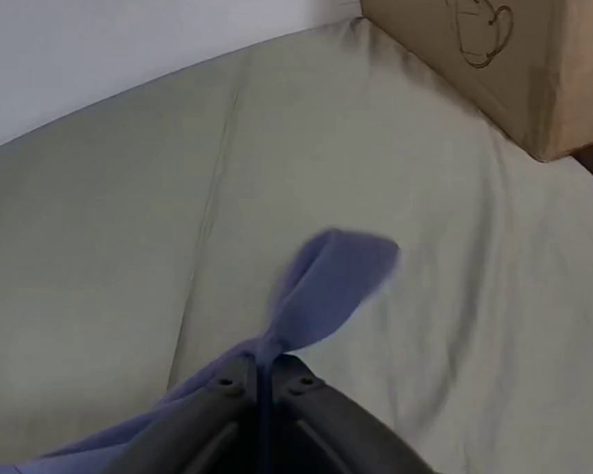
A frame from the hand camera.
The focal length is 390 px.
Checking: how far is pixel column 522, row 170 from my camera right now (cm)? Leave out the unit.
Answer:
37.8
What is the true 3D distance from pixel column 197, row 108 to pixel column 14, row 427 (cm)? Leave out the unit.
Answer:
52.9
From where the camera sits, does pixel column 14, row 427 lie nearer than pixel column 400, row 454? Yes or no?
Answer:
No.
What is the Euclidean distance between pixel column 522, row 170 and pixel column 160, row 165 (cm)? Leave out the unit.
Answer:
45.9
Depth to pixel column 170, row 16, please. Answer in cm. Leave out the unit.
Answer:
70.0
